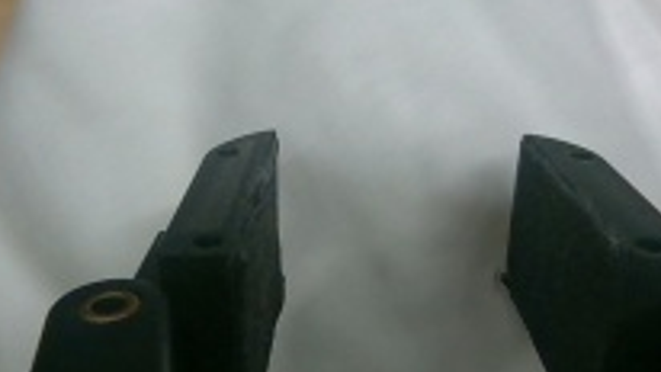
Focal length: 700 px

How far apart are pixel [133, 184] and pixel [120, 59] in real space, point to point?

Somewhere around 3.7cm.

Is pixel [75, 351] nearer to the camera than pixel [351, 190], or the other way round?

Pixel [75, 351], by the look of it.

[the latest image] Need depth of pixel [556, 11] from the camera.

18.5cm or so.

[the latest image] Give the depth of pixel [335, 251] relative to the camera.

Roughly 15.6cm.

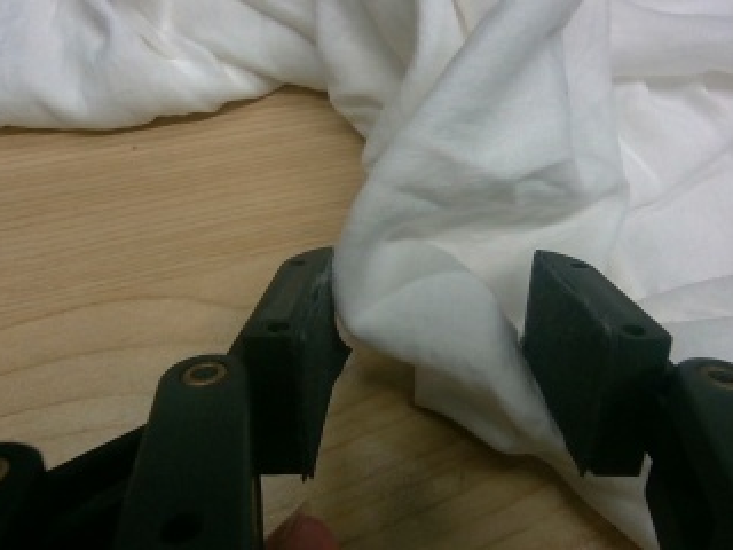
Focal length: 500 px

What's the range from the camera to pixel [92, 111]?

16.1cm or so.

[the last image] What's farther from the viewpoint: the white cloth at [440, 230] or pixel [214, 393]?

Farther: the white cloth at [440, 230]

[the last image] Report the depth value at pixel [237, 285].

I'd estimate 13.5cm.

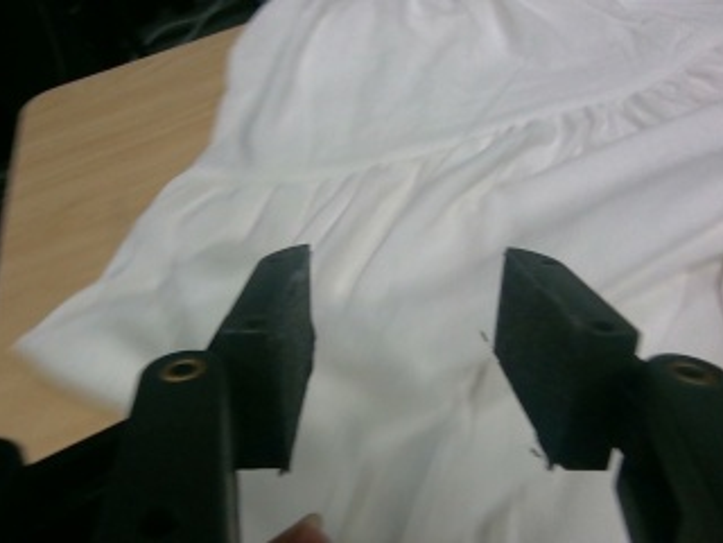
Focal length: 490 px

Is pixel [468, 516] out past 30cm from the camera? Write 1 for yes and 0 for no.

0

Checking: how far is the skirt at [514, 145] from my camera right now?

It's roughly 29.2cm from the lens.

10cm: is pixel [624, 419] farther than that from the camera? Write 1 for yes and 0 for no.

0

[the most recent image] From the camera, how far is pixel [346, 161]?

It's 31.0cm away.

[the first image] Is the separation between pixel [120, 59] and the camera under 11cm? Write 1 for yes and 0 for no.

0

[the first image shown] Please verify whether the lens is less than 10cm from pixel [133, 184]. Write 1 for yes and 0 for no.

0

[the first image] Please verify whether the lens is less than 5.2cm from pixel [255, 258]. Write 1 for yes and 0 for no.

0

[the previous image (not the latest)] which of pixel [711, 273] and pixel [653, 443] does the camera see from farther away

My answer is pixel [711, 273].

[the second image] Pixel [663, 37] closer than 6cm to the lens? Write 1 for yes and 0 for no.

0

